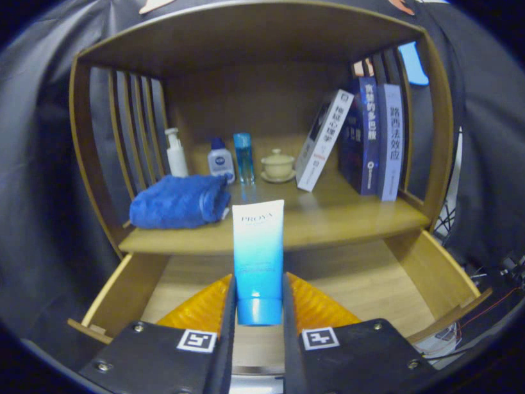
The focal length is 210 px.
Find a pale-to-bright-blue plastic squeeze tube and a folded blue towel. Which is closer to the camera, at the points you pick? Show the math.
Pale-to-bright-blue plastic squeeze tube: at (258, 256), depth ≈ 14.3 cm
Folded blue towel: at (179, 202), depth ≈ 32.2 cm
Depths: 14.3 < 32.2
Closer to the camera: pale-to-bright-blue plastic squeeze tube
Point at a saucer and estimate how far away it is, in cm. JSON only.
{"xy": [278, 179], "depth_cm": 49.7}
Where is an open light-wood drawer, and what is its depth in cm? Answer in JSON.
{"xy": [358, 279], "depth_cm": 32.0}
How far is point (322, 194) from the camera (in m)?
0.429
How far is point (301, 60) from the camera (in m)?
0.448
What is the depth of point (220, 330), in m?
0.074
